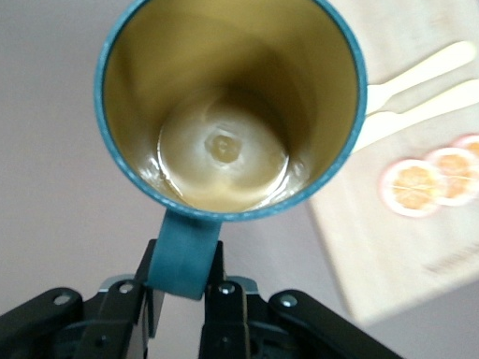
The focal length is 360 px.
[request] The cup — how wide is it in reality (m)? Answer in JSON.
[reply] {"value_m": 0.079}
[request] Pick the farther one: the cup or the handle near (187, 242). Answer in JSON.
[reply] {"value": "cup"}
